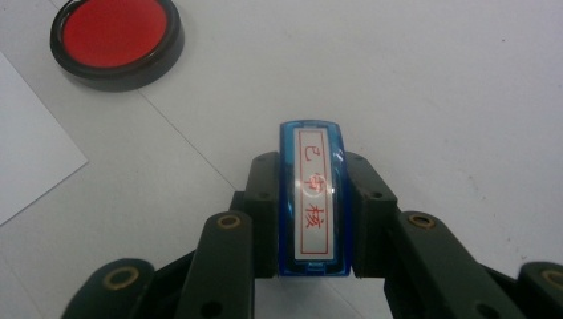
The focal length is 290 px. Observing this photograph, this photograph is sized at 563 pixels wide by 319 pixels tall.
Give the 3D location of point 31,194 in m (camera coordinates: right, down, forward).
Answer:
(-0.118, 0.017, 0.136)

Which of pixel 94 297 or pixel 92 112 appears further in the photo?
pixel 92 112

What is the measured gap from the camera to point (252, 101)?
15.7 cm

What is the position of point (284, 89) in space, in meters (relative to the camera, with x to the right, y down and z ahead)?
(0.002, -0.038, 0.160)

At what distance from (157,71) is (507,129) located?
0.630 feet

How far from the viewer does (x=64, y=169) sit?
14.0 centimetres

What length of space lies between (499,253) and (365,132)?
0.271 feet

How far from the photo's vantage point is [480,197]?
14.1cm

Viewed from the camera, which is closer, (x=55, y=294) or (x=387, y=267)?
(x=387, y=267)

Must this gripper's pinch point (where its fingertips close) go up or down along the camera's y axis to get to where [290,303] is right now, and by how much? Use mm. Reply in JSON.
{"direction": "down", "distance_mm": 55}

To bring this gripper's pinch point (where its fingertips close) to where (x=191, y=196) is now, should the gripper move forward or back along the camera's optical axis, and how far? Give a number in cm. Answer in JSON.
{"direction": "forward", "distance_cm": 2.5}

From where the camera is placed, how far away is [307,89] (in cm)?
16.0

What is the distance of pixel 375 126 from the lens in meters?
0.153

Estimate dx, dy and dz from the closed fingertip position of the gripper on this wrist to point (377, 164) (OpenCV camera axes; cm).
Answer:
(4.0, -0.4, 3.3)

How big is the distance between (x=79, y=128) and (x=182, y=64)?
0.064 meters

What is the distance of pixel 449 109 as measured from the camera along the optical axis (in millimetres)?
158

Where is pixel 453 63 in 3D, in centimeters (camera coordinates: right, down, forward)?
(10.2, -5.7, 17.0)

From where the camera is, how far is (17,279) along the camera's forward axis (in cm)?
12.3

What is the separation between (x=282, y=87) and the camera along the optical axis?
0.160 m

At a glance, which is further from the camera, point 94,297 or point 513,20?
point 513,20

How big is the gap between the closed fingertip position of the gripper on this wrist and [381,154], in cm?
5.6

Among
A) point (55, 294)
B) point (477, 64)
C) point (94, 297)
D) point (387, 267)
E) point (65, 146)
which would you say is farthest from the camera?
point (477, 64)

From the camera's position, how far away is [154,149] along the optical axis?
0.145m

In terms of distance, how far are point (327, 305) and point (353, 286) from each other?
14 millimetres

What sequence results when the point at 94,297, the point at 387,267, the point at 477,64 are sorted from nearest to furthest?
the point at 94,297 < the point at 387,267 < the point at 477,64

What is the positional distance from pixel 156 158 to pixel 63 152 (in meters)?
0.047

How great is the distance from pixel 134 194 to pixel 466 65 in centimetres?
19.6
